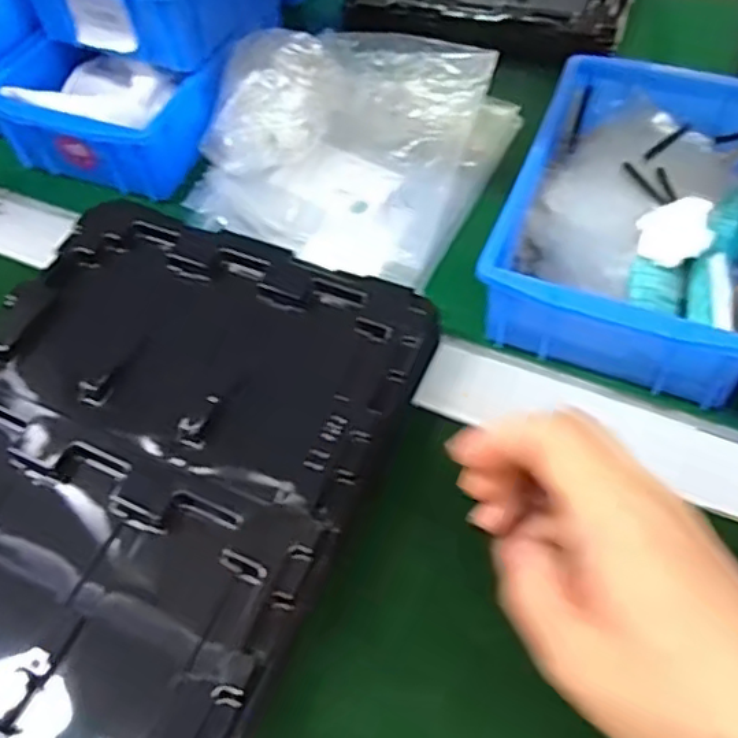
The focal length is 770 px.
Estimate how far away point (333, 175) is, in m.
0.472
